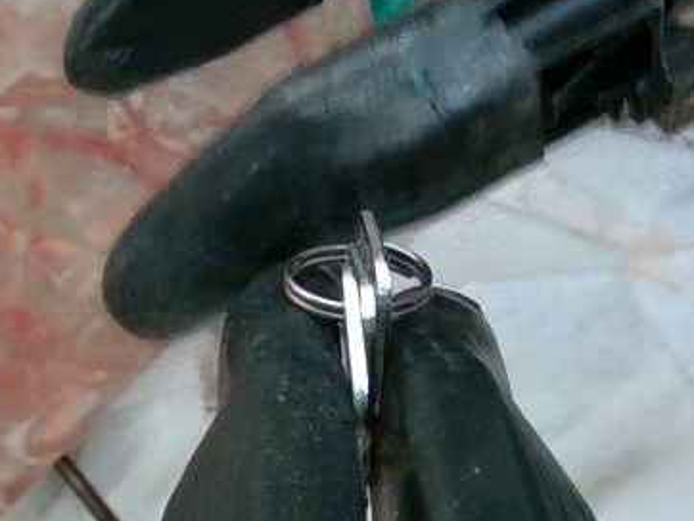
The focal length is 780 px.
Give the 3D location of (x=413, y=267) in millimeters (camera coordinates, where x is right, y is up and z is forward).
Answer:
(8, -1, 94)

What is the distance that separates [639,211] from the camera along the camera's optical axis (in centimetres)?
119.1

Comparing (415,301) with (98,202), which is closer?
(415,301)

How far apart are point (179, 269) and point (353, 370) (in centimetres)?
3.9

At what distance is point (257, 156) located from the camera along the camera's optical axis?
0.098 meters

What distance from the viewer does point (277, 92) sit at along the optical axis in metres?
0.100

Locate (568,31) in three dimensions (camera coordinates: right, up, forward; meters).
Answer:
(0.029, 0.030, 0.104)

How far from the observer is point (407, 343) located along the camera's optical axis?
7.8cm

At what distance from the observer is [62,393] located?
0.795m

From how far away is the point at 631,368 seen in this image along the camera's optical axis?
40.06 inches

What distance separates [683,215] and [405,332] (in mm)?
1206

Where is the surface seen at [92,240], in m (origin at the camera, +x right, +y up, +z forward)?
(-0.256, 0.019, 0.770)

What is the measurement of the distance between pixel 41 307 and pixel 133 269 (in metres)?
0.690

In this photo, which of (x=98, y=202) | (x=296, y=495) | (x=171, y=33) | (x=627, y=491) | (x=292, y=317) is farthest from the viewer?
(x=627, y=491)

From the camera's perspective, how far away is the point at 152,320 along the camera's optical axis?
11.5cm

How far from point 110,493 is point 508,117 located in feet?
3.453

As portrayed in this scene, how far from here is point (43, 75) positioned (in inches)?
26.87

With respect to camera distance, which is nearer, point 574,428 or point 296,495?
point 296,495

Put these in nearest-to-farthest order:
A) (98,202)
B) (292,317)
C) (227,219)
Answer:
1. (292,317)
2. (227,219)
3. (98,202)

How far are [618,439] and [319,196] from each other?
0.954 meters

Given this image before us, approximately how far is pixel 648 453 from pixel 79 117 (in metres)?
0.750

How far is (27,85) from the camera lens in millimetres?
673

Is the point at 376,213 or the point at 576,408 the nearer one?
the point at 376,213
